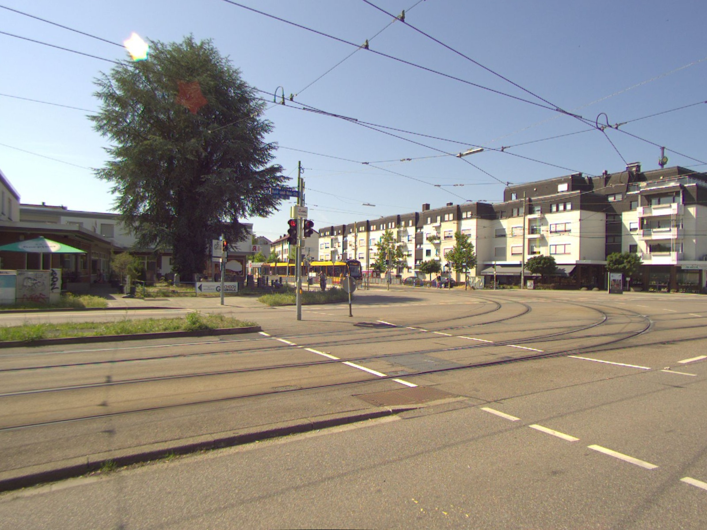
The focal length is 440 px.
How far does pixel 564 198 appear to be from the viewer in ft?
197

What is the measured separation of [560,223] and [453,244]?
14.6 metres

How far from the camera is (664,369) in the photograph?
732cm

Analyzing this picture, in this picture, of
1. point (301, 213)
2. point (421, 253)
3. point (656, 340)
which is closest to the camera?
point (656, 340)

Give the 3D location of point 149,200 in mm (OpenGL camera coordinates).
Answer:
(-15149, 4590, -31385)

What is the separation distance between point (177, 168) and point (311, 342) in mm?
25750

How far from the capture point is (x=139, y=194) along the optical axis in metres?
35.2

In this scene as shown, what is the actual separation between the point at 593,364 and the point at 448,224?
6586 cm

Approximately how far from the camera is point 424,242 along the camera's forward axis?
77.3 m

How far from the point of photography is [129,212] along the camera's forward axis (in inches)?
1230

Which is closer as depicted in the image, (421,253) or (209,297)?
(209,297)

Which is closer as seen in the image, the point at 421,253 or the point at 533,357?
the point at 533,357

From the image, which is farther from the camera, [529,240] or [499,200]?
[499,200]

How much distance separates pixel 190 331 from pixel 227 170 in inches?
827

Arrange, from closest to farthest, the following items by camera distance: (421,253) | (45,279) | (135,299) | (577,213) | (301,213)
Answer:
(301,213) < (45,279) < (135,299) < (577,213) < (421,253)

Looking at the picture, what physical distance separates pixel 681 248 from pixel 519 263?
18.3 meters

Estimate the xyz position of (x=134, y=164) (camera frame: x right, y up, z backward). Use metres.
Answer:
(-15.45, 6.81, -29.81)

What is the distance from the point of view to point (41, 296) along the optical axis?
1768 centimetres

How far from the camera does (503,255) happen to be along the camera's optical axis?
6788 centimetres

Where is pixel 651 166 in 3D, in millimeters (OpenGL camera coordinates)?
(39493, 12569, -60278)

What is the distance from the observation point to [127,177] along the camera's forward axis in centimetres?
2913

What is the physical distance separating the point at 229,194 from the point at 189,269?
6391mm

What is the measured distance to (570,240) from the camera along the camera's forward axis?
59.3 m
